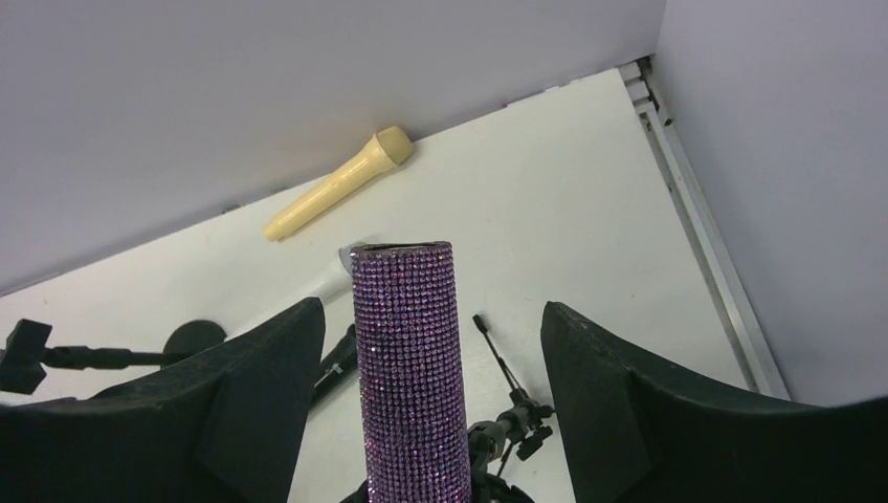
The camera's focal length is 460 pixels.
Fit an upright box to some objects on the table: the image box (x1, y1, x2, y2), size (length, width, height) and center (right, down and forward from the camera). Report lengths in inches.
1. yellow microphone: [263, 126, 414, 241], [9.1, 1.6, 1.9], [-5.5, -3.1, 23.5] in

